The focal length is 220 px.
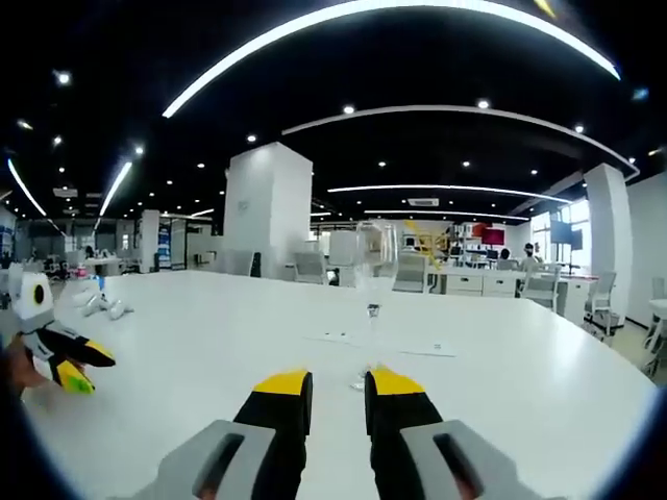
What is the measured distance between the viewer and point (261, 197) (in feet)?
8.709

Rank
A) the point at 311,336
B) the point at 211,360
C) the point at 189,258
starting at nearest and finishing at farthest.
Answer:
the point at 211,360
the point at 311,336
the point at 189,258

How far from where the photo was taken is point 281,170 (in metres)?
2.696

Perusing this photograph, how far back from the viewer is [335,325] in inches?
21.11

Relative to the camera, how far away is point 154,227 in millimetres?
4374

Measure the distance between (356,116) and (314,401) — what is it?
3.027 meters

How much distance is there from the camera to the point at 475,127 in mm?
2203

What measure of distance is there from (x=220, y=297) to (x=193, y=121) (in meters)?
3.029

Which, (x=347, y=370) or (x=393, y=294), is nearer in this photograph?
(x=347, y=370)

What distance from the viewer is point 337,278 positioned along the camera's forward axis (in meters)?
2.387

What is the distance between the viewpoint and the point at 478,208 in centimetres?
436.3

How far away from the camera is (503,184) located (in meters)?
3.515

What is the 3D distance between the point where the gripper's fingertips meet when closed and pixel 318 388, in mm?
183

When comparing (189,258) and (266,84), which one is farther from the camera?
(189,258)

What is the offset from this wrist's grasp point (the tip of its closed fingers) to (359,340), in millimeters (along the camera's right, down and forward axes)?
(37, 101, 314)

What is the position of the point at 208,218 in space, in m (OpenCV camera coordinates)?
(-2.909, -1.080, 4.394)

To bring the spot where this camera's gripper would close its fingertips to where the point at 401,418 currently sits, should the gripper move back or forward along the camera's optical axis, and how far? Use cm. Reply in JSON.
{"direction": "back", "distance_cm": 6.2}

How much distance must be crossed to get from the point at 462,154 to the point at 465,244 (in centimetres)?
202.0

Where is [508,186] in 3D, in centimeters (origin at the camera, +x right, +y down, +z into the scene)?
(377.0, -171.9, 353.1)

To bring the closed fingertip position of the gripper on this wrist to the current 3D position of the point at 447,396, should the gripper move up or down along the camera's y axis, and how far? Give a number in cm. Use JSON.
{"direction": "down", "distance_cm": 11.8}

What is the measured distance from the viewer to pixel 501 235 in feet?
11.943

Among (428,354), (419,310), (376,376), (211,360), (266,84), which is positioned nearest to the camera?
(376,376)

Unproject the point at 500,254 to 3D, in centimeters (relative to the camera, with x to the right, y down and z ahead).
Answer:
(312.8, -20.2, 334.9)

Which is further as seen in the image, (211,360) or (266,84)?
(266,84)

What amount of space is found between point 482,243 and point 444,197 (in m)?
1.367

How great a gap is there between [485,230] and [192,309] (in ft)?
16.354

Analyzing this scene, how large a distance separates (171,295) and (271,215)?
2033 millimetres
